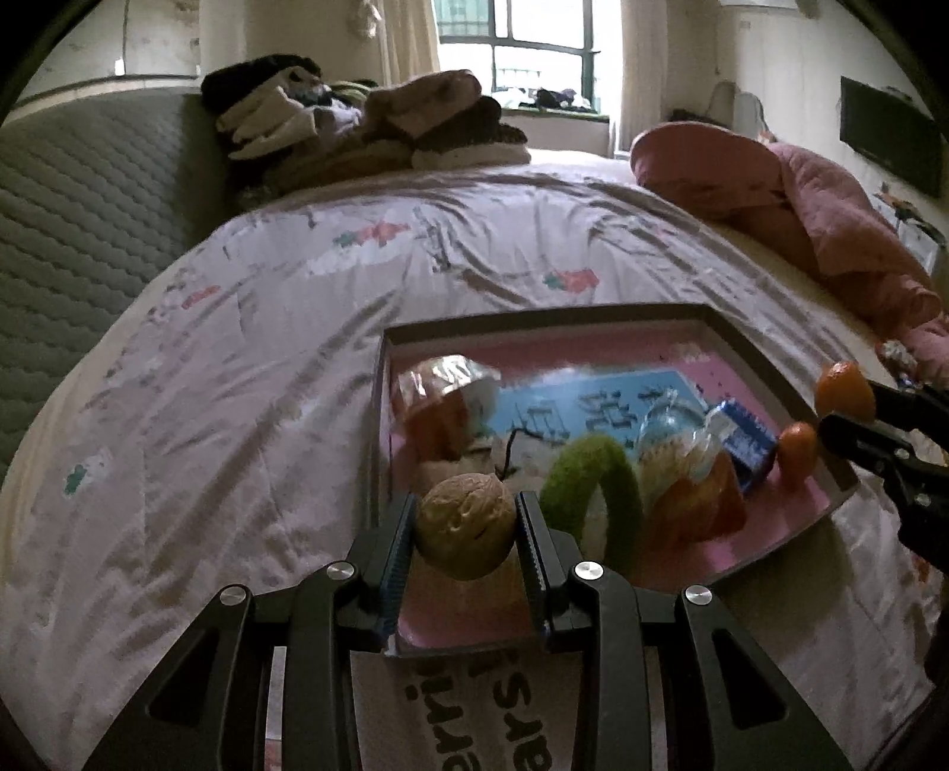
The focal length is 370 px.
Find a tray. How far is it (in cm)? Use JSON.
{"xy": [534, 319], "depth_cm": 28.4}
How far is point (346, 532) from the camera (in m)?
0.182
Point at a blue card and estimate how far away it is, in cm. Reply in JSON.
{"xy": [588, 404], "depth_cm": 23.9}
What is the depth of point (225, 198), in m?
0.810
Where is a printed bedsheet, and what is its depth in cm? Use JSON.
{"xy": [238, 386], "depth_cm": 26.3}
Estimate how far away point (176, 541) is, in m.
0.164
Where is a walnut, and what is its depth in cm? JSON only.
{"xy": [464, 525], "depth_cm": 10.0}
